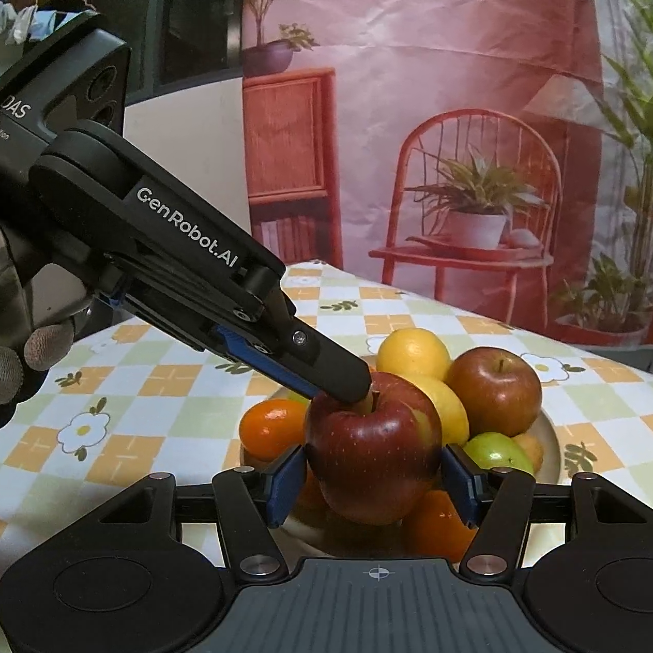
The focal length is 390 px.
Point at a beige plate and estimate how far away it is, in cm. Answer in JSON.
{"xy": [307, 533], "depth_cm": 18.0}
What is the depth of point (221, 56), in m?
0.934
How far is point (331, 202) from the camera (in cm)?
80.6
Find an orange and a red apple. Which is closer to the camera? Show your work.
Orange: pixel (433, 528), depth ≈ 15.8 cm
Red apple: pixel (373, 453), depth ≈ 12.1 cm
Depths: 12.1 < 15.8
Answer: red apple
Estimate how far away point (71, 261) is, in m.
0.098
